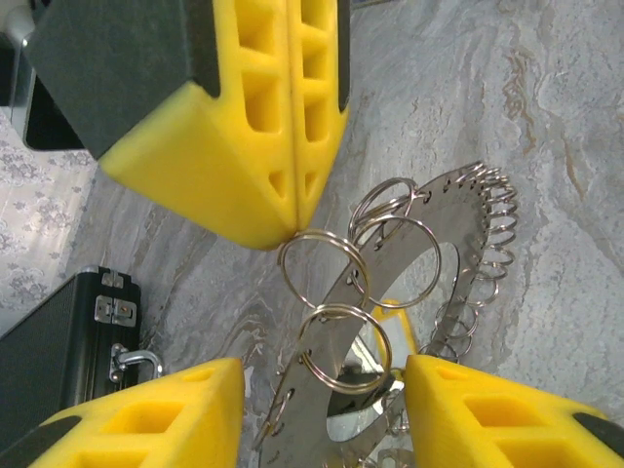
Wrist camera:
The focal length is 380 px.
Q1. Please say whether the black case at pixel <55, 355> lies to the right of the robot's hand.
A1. no

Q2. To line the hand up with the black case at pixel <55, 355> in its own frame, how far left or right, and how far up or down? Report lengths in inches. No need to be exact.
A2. 10in to the left, 7in down

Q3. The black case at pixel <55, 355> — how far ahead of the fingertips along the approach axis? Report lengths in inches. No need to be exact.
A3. 8in

